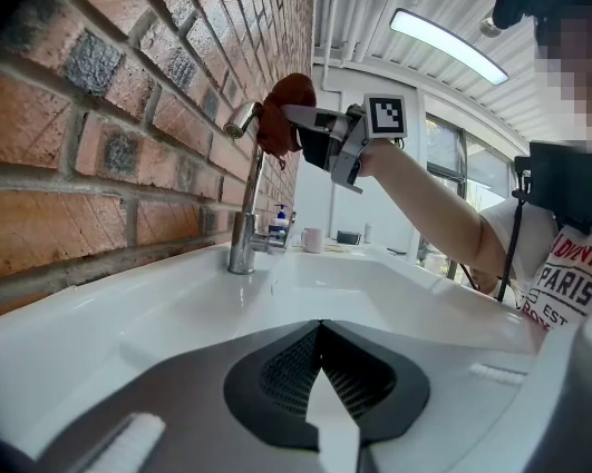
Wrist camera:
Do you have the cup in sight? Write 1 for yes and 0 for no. 1
